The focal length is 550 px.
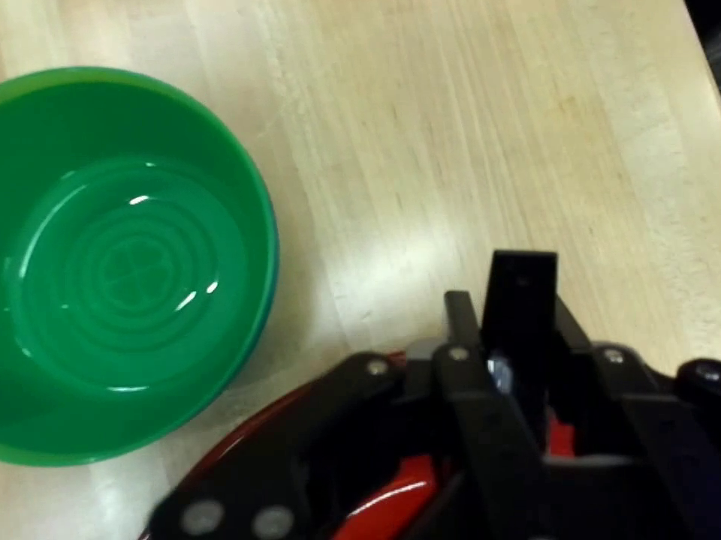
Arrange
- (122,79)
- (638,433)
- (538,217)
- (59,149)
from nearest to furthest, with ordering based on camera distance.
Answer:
1. (638,433)
2. (122,79)
3. (59,149)
4. (538,217)

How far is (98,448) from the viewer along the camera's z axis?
0.173 m

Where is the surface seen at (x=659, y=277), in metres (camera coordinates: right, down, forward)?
(0.124, 0.003, 0.219)

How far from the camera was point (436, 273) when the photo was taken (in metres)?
0.226

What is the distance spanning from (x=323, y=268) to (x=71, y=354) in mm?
99

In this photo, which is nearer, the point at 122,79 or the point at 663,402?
the point at 663,402

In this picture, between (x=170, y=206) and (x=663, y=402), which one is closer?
(x=663, y=402)

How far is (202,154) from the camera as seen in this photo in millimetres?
201

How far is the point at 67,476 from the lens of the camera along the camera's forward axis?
22.4cm

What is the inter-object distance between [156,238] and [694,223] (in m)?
0.219

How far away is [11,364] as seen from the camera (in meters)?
0.208

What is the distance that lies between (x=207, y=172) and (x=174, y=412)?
0.088m

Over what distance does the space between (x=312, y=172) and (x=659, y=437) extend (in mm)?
177

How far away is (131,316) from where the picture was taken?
0.218 m

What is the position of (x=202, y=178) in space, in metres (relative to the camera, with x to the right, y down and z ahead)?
(-0.060, -0.035, 0.218)

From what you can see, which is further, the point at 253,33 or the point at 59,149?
the point at 253,33

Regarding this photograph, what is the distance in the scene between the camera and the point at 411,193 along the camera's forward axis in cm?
23.1

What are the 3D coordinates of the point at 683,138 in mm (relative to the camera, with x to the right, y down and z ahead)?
(138, -57, 226)

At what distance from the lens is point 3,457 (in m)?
0.170

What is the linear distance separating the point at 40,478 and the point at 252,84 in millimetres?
179

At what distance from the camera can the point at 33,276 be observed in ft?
0.716

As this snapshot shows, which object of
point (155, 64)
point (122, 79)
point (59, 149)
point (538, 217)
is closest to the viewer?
point (122, 79)

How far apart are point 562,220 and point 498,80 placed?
67 millimetres
